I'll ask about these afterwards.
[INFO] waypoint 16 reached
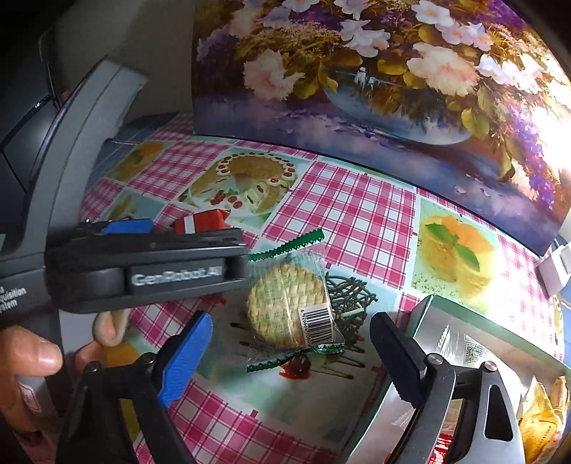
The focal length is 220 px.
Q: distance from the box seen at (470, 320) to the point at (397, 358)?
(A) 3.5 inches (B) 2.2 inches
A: A
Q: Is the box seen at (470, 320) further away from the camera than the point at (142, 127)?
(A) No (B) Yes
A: A
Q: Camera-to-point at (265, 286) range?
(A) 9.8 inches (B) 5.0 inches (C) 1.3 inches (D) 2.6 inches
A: B
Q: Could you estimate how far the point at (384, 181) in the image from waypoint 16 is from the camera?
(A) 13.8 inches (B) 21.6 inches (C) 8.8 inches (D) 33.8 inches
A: C
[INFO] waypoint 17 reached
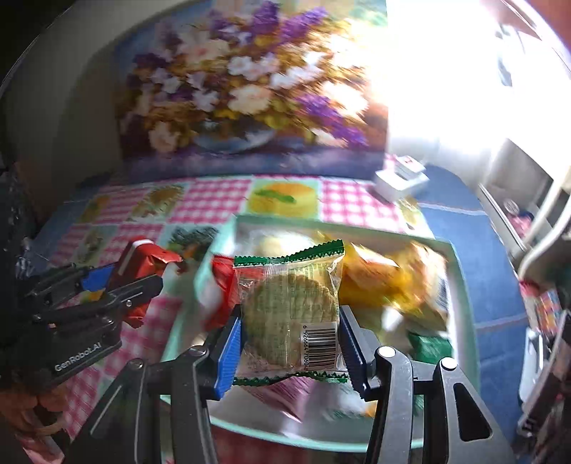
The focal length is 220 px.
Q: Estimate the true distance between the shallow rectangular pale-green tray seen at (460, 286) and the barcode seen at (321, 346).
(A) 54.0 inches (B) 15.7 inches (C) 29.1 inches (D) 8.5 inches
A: D
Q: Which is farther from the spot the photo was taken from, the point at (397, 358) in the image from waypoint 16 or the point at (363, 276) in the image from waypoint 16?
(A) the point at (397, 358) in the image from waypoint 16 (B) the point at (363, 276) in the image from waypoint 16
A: B
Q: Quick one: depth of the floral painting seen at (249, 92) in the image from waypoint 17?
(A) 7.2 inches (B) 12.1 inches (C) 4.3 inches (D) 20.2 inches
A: B
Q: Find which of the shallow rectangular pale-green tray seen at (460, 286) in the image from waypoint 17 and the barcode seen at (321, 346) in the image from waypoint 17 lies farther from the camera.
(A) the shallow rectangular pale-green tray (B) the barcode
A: A
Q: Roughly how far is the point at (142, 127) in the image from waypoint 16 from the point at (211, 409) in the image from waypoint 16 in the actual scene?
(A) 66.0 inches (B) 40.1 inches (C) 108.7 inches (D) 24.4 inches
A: D
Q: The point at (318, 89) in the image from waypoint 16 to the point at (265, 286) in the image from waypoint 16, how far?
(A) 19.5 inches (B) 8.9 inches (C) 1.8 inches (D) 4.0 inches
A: B
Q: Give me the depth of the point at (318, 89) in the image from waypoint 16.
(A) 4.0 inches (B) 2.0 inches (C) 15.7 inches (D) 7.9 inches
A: D
